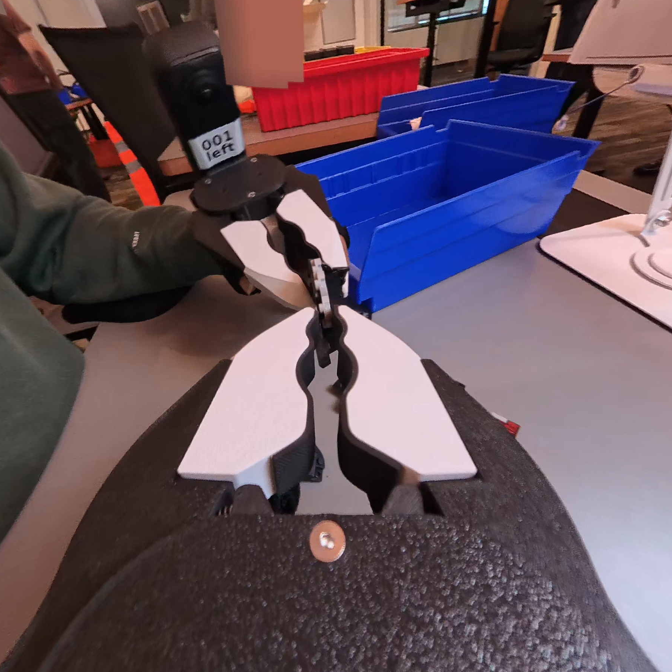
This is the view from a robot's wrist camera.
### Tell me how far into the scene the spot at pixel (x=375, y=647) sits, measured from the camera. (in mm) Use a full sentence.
The camera sees the spot at pixel (x=375, y=647) at a depth of 40 millimetres.

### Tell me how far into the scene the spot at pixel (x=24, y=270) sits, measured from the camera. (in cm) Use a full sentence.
Looking through the camera, the spot at pixel (x=24, y=270) is about 30.6 centimetres away.

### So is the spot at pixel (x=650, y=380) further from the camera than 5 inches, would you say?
yes

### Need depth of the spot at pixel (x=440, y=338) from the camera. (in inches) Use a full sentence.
Along the camera's viewing axis, the spot at pixel (x=440, y=338) is 11.3 inches out.

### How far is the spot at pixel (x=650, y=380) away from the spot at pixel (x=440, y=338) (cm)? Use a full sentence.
In the real scene, the spot at pixel (x=650, y=380) and the spot at pixel (x=440, y=338) are separated by 15.2 centimetres, point to point.

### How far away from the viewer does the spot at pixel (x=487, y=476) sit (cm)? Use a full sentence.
The range from the camera to the spot at pixel (x=487, y=476) is 6.5 centimetres.

